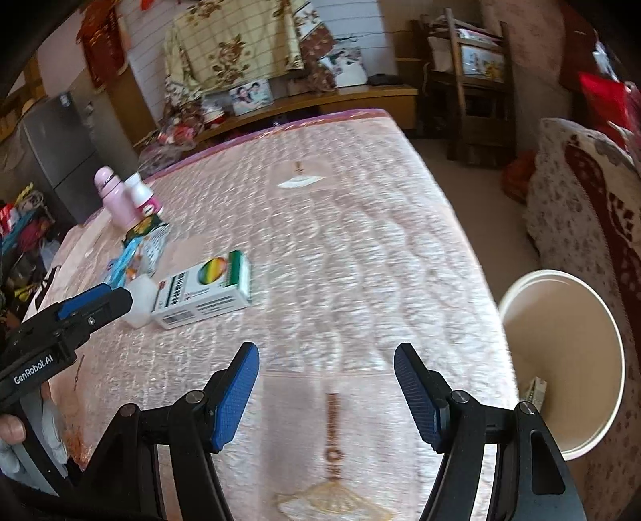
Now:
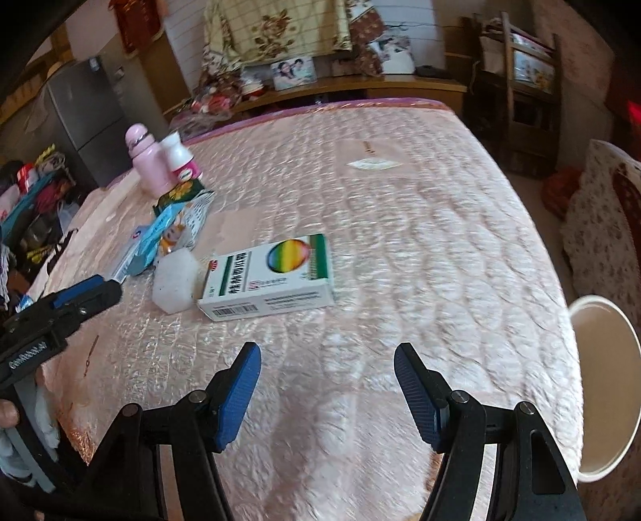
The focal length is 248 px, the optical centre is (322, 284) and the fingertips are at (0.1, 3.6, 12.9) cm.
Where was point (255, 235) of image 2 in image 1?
[198, 258]
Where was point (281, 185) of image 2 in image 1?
[222, 212]
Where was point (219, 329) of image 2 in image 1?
[170, 335]
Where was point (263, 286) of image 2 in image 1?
[193, 296]
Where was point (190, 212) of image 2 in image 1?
[149, 244]
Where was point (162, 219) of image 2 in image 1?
[128, 251]
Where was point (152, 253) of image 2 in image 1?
[121, 281]
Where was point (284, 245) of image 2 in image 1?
[210, 262]
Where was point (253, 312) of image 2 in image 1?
[191, 318]
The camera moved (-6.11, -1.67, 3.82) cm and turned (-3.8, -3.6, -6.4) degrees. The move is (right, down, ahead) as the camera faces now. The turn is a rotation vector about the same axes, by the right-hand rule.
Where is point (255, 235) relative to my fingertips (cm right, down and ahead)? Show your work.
Match in image 1: (198, 258)
Lens distortion: too large to triangulate
Estimated depth ≈ 24.8 cm
Right of the camera ≈ -7.0 cm
Down from the camera ≈ -5.1 cm
From the fingertips = (right, down, depth) − fingertips = (-7.0, -5.1, 24.8) − (0.1, 3.6, 12.9) = (-7.1, -8.7, 11.9) cm
Between the fingers? no
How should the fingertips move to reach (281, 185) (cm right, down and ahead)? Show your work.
Match in image 1: (222, 212)
Lens distortion: too large to triangulate
Estimated depth ≈ 30.1 cm
Right of the camera ≈ -5.4 cm
Down from the camera ≈ -12.8 cm
From the fingertips = (right, down, depth) − fingertips = (-5.4, -12.8, 30.1) − (0.1, 3.6, 12.9) = (-5.5, -16.4, 17.2) cm
Between the fingers? no
